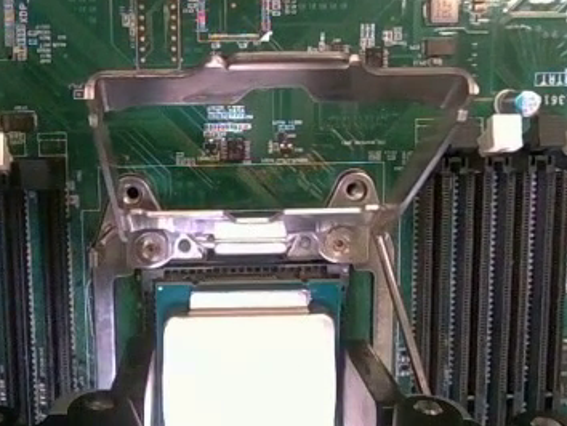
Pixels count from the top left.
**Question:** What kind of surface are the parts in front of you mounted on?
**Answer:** A green circuit board

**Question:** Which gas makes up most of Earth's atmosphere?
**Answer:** Nitrogen

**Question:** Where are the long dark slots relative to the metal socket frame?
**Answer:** The long dark slots are on the left and right sides of the metal socket frame.

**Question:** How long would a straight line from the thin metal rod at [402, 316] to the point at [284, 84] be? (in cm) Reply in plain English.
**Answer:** Going straight from the thin metal rod at [402, 316] to the point at [284, 84] covers 7.6 centimeters.

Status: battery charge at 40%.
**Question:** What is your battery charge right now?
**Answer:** 40%

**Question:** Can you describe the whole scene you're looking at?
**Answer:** I'm looking down at a green computer circuit board with a processor socket in the middle. A hinged metal frame is raised open above a processor with a bright, shiny top. Rows of long dark slots run along both sides, and dark parts are visible at the bottom edge.

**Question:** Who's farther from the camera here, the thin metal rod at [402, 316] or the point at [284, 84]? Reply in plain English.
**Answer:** Between the thin metal rod at [402, 316] and the point at [284, 84], the more distant from the lens is the thin metal rod.

